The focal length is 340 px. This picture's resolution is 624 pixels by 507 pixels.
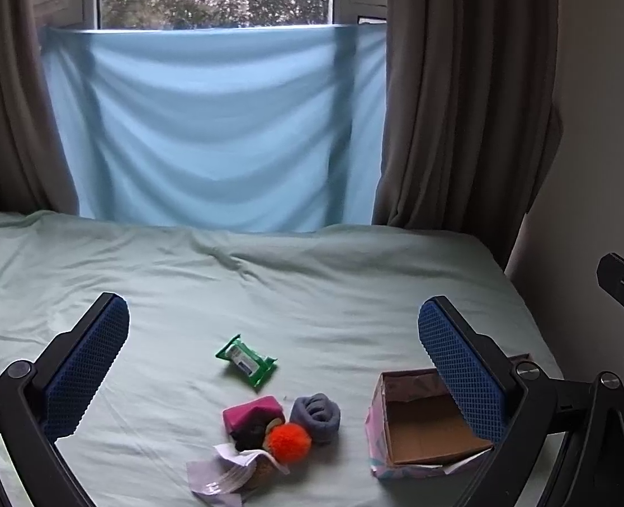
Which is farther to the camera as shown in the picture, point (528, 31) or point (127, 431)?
point (528, 31)

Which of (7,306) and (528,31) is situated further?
(528,31)

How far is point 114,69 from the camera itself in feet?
3.004

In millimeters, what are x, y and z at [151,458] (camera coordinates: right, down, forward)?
(-257, 365, 470)

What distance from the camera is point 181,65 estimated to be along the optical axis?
938 millimetres

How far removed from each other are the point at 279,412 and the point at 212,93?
0.953 metres

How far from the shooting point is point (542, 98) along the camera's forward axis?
0.801 m

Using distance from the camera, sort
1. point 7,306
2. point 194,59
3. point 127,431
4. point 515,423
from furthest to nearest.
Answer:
point 194,59, point 7,306, point 127,431, point 515,423

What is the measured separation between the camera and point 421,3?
675 millimetres

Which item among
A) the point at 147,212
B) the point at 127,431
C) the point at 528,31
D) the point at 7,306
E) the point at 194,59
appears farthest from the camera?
the point at 147,212

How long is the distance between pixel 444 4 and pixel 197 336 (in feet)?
3.296

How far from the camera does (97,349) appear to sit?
9.0 cm

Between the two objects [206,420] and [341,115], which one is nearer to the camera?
[206,420]

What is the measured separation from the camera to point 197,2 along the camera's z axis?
850 mm

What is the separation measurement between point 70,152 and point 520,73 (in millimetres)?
1633

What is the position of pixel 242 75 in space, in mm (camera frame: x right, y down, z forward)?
(-213, -562, 975)

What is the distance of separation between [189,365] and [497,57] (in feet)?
3.784

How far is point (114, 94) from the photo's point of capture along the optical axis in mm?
967

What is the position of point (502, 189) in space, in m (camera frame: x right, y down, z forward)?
(0.653, -0.191, 1.032)

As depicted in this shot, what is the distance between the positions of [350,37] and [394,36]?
0.717ft

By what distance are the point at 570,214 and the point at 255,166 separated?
104.3cm

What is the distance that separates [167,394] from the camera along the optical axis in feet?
1.911

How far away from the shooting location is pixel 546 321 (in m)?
0.888
